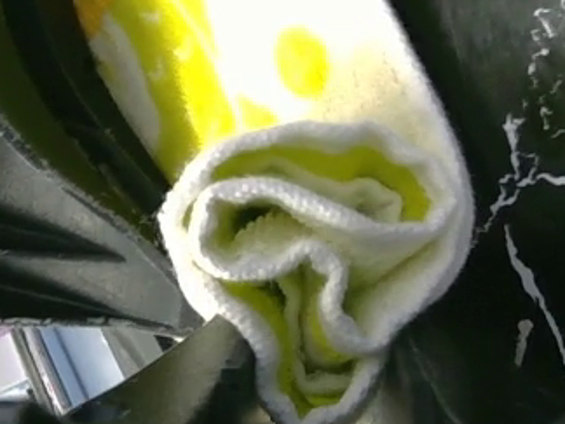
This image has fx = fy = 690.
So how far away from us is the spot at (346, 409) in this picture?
11.0 centimeters.
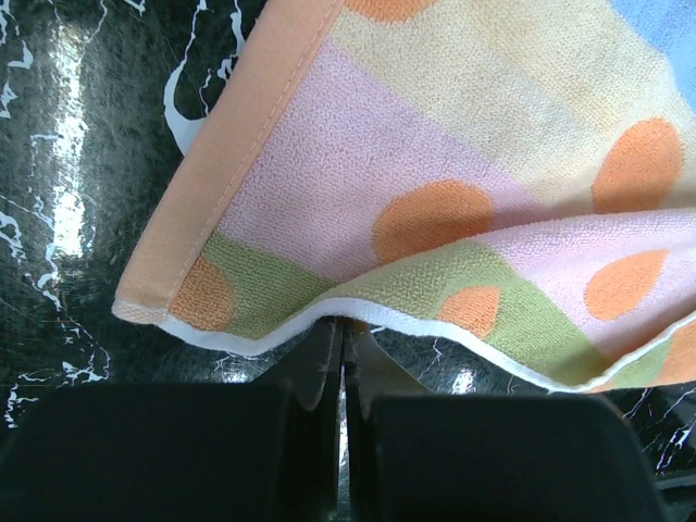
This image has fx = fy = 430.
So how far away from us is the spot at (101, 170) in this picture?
10.8 centimeters.
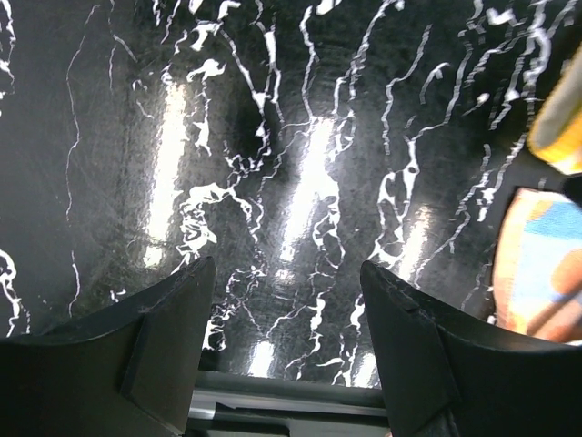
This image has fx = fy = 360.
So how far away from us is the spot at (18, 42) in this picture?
19.5 centimeters.
